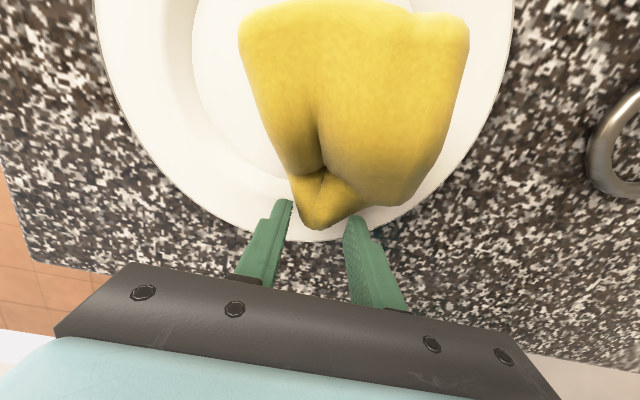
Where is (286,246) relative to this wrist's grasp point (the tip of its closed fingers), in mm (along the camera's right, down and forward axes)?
(-32, 33, 76)

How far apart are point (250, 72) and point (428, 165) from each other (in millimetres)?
83

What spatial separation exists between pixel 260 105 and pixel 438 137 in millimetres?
73

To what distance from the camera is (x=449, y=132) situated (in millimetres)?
167

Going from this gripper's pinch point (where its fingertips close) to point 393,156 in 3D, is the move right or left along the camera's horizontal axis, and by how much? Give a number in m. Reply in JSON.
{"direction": "right", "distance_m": 0.030}

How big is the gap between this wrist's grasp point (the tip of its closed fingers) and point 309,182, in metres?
0.03

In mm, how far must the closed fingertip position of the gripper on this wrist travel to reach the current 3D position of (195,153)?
108

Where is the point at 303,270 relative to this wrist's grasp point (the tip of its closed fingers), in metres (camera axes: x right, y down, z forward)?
(-0.016, 0.060, 0.088)

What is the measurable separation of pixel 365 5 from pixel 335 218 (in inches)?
4.03

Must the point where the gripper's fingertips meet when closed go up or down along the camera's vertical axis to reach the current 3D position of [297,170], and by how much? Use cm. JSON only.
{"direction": "up", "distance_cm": 3.0}

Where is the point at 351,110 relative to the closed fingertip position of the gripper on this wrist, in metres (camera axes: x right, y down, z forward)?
(0.013, -0.048, -0.064)

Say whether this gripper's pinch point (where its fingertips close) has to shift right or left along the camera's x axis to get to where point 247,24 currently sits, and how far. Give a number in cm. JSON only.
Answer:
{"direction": "left", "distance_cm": 2.7}

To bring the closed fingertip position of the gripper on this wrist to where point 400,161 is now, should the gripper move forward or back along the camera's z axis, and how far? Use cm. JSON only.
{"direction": "back", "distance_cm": 5.9}

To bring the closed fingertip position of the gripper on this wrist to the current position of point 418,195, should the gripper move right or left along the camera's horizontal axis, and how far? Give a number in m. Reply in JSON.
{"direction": "right", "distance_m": 0.081}

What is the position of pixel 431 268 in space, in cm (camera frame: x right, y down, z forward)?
(11.6, 7.1, 23.8)

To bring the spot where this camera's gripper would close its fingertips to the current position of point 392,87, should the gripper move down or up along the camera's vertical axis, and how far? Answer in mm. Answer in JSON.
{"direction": "up", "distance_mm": 53}

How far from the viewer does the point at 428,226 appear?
0.715ft

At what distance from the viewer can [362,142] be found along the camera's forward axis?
92 millimetres

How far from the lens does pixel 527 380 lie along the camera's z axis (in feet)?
0.19

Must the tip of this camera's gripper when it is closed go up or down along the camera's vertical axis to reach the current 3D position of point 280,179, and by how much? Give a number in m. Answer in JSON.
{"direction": "up", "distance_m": 0.031}
